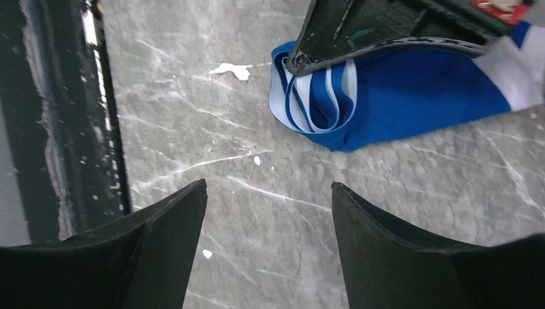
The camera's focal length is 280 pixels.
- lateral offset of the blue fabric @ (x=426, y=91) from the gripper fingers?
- Right by 117 mm.
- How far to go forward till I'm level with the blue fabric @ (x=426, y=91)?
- 88 mm.
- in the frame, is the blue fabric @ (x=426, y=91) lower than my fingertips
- No.
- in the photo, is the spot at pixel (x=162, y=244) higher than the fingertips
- No.
